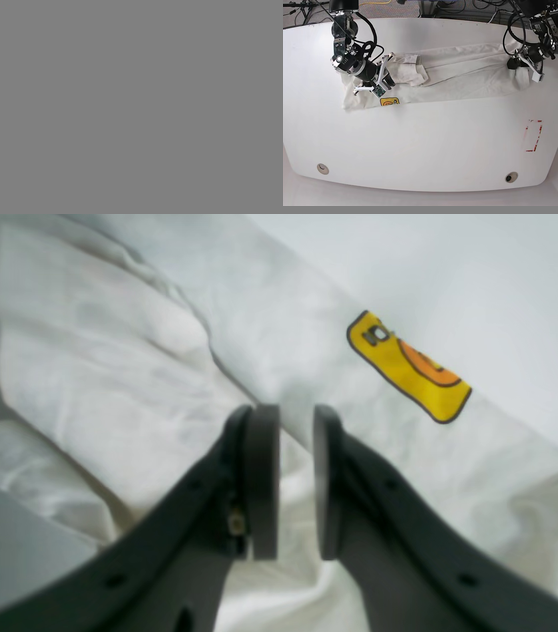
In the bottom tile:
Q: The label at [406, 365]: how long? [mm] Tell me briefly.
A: Around 80 mm long.
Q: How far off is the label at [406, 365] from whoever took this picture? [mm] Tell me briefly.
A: 212 mm, roughly.
